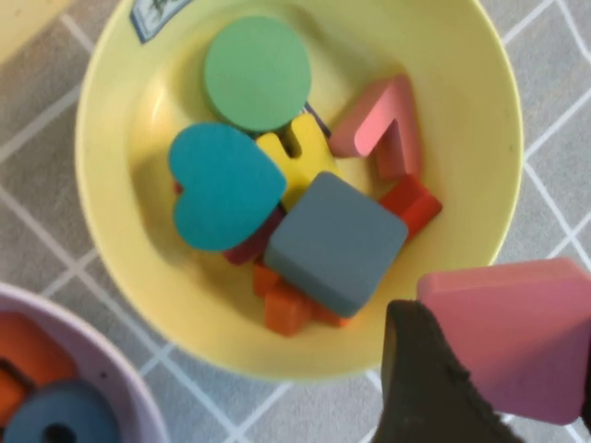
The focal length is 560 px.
what's the real distance point (x=473, y=222) to the grey-blue square near (x=338, y=243)
Answer: 4.5 cm
Depth estimate for the grey-blue square near (x=338, y=243), please.
Answer: 15.5 cm
Distance, the green disc near (x=256, y=73) to the teal heart near (x=221, y=185)?
Answer: 3.6 cm
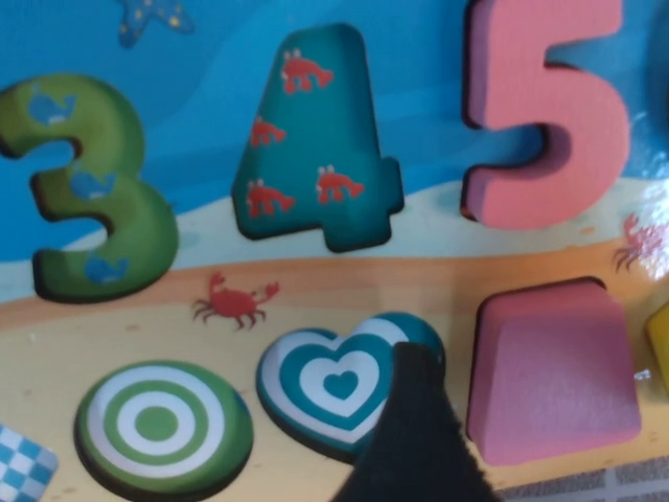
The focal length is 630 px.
what's the real distance point (x=524, y=398) to the teal heart near (x=329, y=382)
Answer: 3.8 cm
Depth estimate for the teal heart near (x=329, y=382), please.
Answer: 12.9 cm
Distance, point (x=571, y=392) to point (x=312, y=396)?
Answer: 5.0 cm
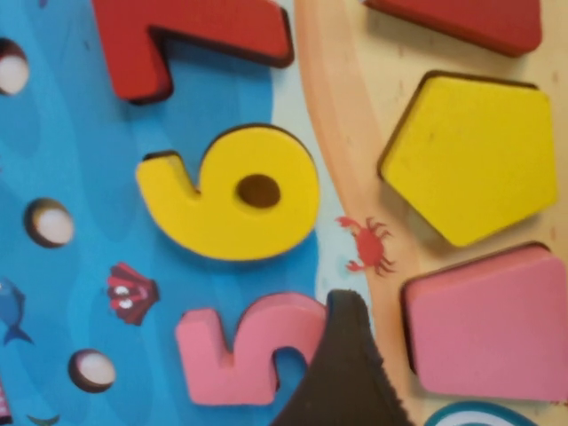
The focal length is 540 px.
what's the real distance point (x=515, y=273) to the yellow pentagon near (x=470, y=155)
Answer: 2.7 cm
Depth estimate for the yellow pentagon near (x=470, y=155), please.
Answer: 11.1 cm
Distance, point (x=353, y=43) to point (x=469, y=13)?
Answer: 2.3 cm
